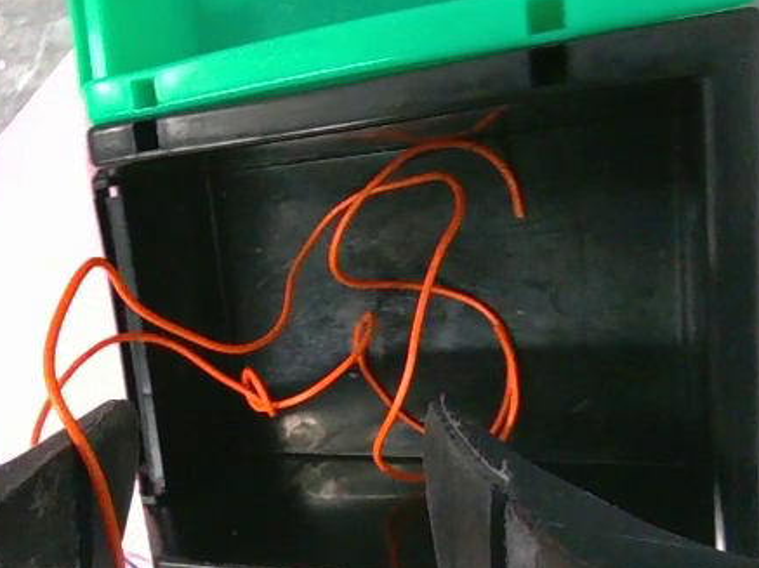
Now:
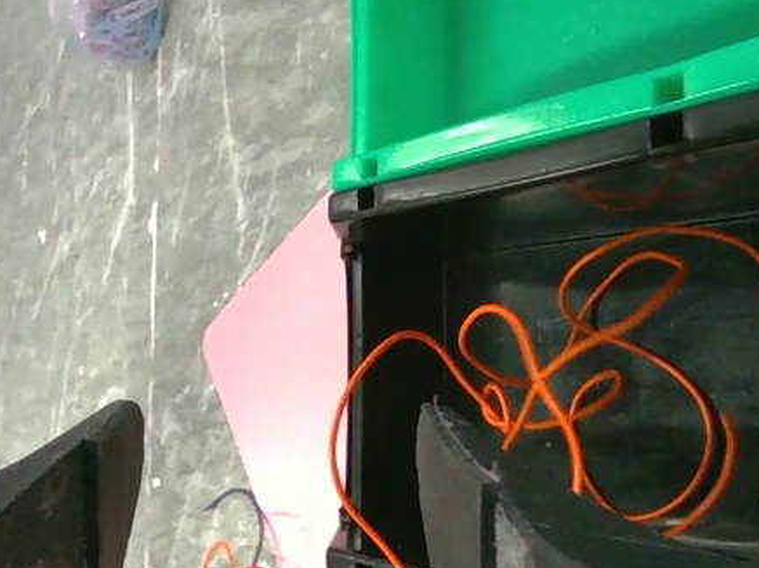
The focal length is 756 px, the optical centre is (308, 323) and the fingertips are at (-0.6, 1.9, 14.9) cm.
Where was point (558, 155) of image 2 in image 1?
[408, 90]
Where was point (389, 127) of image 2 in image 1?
[127, 18]
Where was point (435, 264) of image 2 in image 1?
[200, 188]
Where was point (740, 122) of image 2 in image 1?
[634, 62]
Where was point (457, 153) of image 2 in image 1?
[269, 80]
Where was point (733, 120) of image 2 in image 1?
[626, 60]
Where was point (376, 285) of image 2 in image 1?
[141, 224]
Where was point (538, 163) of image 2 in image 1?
[382, 100]
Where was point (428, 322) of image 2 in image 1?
[201, 255]
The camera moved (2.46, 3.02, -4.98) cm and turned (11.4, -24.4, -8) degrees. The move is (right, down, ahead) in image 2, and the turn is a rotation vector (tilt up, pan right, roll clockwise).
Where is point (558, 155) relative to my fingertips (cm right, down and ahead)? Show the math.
Match in image 1: (408, 90)
Lens distortion: small
With the camera's turn undone = (408, 90) rotated by (-11.4, 24.4, 8) degrees = (793, 266)
Disparity in x = 793 - 558 = 235 px
Pixels from centre = 793 - 308 = 485 px
Depth = (focal length * move right - pixels from centre * move ahead) / disparity = (756 * 2.46 - 485 * (-4.98)) / 235 = (1859.76 - (-2415.3)) / 235 = 4275.06 / 235 = 18.2 cm
Right of the camera = (x - centre x) * depth / focal length = (558 - 308) * 18.2 / 756 = 6.0 cm
Down from the camera = (y - centre y) * depth / focal length = (155 - 323) * 18.2 / 756 = -4.0 cm
From the fingertips = (right, down, depth) - fingertips = (6.0, -4.0, 18.2) - (-0.6, 1.9, 14.9) = (6.6, -5.9, 3.3) cm
Would the fingertips close on that exact spot? no
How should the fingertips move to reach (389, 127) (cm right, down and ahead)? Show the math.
Match in image 1: (127, 18)
Lens distortion: small
With the camera's turn undone = (127, 18) rotated by (-11.4, 24.4, 8) degrees = (487, 185)
Disparity in x = 487 - 389 = 98 px
Pixels from centre = 487 - 308 = 179 px
Depth = (focal length * move right - pixels from centre * move ahead) / disparity = (756 * 2.46 - 179 * (-4.98)) / 98 = (1859.76 - (-891.42)) / 98 = 2751.18 / 98 = 28.1 cm
Right of the camera = (x - centre x) * depth / focal length = (389 - 308) * 28.1 / 756 = 3.0 cm
Down from the camera = (y - centre y) * depth / focal length = (127 - 323) * 28.1 / 756 = -7.3 cm
From the fingertips = (right, down, depth) - fingertips = (3.0, -7.3, 28.1) - (-0.6, 1.9, 14.9) = (3.6, -9.2, 13.2) cm
Would the fingertips close on that exact spot? no
